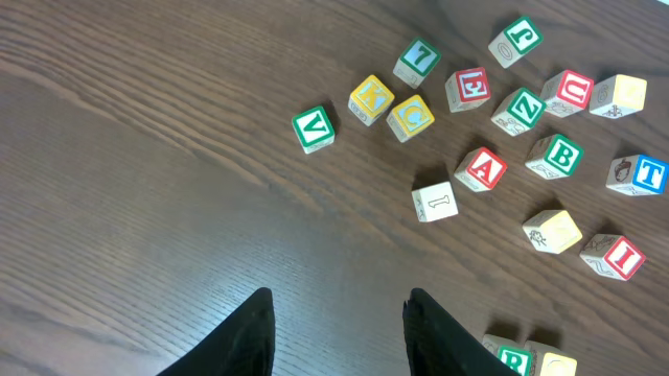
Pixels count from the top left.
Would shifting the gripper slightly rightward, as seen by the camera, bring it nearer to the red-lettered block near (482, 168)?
yes
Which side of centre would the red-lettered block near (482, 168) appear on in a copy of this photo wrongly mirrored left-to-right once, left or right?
left
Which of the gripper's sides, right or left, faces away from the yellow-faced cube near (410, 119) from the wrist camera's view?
left
